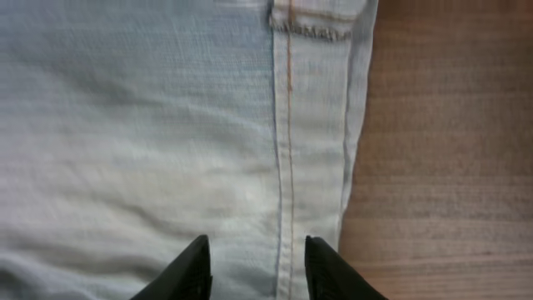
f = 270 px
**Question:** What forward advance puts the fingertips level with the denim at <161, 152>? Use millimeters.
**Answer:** Around 57mm to go.

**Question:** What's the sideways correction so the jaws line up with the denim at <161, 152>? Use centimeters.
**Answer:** For the denim at <161, 152>: 5.4cm to the left.

